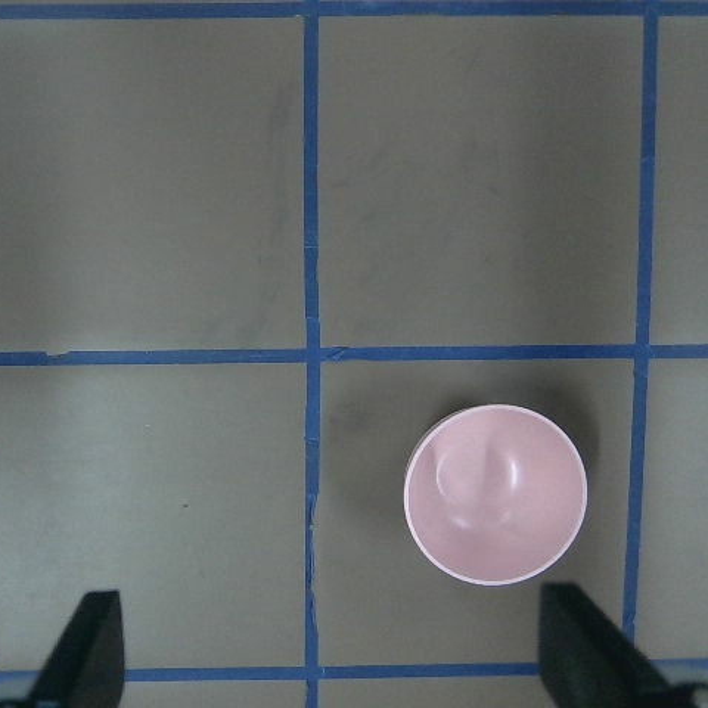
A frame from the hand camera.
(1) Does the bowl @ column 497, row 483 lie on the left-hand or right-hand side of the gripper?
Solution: right
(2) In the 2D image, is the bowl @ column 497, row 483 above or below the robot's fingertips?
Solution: above
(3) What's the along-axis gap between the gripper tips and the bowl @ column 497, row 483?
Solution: 0.328 meters
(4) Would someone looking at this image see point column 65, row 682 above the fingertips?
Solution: no
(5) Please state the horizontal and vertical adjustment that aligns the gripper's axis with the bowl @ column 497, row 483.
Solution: 0.144 meters to the right; 0.068 meters down
